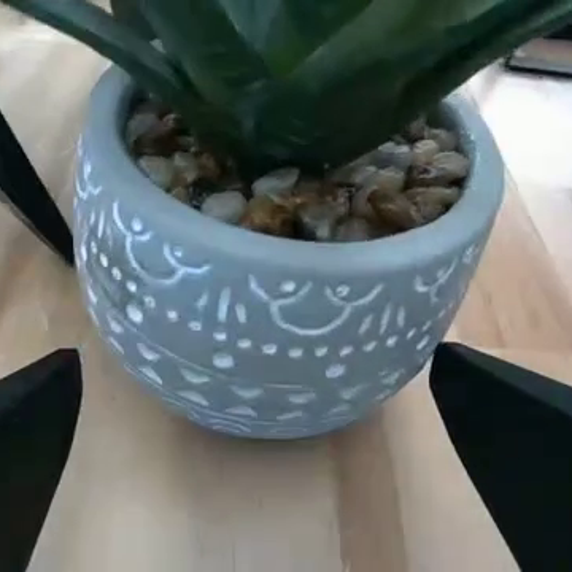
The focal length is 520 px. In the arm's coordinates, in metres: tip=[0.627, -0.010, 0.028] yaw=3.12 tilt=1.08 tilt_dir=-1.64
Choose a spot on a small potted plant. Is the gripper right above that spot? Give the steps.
Small potted plant: pixel (285, 302)
Going straight down, the gripper lands at: (262, 375)
Gap right in the image ≈ 0.000 m
Gap up in the image ≈ -0.004 m
Image right, in the arm's axes = (cos(yaw), sin(yaw)) = (cos(3.12), sin(3.12)) = (-1.000, 0.022)
Image up, in the arm's axes = (-sin(yaw), cos(yaw)) = (-0.022, -1.000)
Move = gap right · image right + gap up · image up = 0.000 · (-1.000, 0.022) + (-0.004) · (-0.022, -1.000) = (0.000, 0.004) m
New position = tip + move = (0.627, -0.010) + (0.000, 0.004) = (0.627, -0.006) m
Length of the move = √(0.000² + 0.004²) = 0.004 m
Lined up (within 0.02 m)? 0.004 < 0.02, so yes
